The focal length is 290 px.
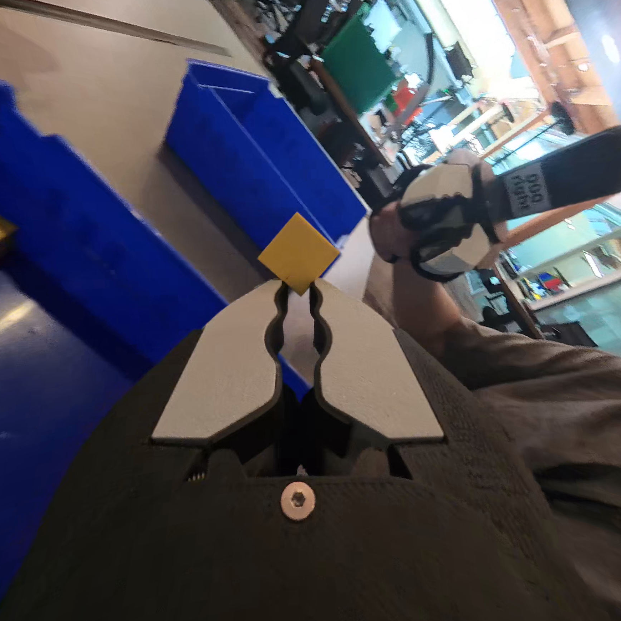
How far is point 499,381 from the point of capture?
0.45 metres

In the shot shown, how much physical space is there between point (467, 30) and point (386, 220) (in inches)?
275.65

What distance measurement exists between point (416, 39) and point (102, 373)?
6.45m

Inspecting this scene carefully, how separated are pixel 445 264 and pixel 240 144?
27.7cm

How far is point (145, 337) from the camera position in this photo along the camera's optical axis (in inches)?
8.95

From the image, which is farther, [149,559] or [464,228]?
[464,228]

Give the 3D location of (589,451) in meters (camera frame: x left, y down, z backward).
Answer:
(-0.291, 0.146, -0.316)

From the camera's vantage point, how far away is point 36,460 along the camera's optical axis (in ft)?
0.56

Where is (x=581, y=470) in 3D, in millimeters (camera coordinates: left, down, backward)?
(-274, 160, -307)

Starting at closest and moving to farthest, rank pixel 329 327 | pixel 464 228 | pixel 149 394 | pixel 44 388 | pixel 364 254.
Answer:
1. pixel 149 394
2. pixel 329 327
3. pixel 44 388
4. pixel 464 228
5. pixel 364 254

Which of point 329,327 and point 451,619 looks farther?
point 329,327

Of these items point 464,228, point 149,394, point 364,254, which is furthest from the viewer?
point 364,254

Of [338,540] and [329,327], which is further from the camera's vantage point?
[329,327]

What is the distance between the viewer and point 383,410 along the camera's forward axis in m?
0.07

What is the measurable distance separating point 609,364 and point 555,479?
17.9 cm

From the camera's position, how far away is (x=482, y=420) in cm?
6.9

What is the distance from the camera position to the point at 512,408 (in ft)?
1.29

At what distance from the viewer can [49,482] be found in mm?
170

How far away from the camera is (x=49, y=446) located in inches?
6.95

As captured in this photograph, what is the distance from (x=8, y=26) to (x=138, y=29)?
0.760ft

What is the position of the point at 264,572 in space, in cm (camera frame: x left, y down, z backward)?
(0.7, 3.8, -4.3)

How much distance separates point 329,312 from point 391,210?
20.3 centimetres

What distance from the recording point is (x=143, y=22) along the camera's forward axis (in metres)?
0.46
